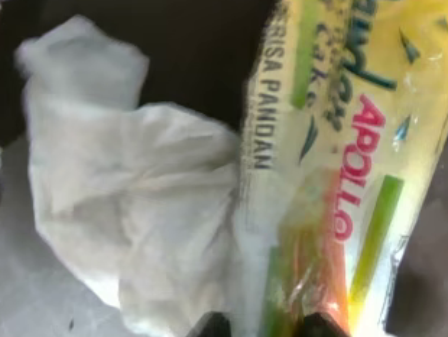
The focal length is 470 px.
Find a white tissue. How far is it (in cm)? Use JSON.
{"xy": [135, 171], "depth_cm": 10.2}
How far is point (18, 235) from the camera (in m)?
0.10
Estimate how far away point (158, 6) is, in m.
0.10
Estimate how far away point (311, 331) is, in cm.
8.2
